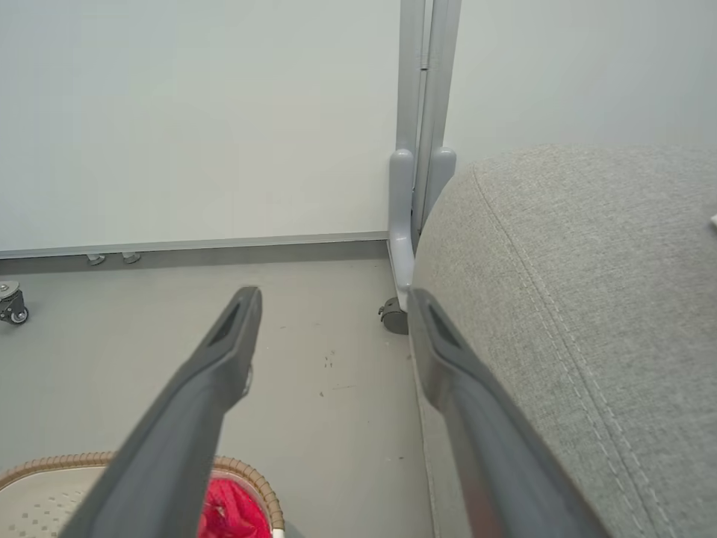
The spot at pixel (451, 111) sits 59 cm from the camera.
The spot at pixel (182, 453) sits 6 cm from the camera.
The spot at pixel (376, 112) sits 58 cm from the camera.
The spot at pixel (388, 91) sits 56 cm from the camera.
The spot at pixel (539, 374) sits 19 cm from the camera.
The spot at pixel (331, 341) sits 61 cm from the camera.
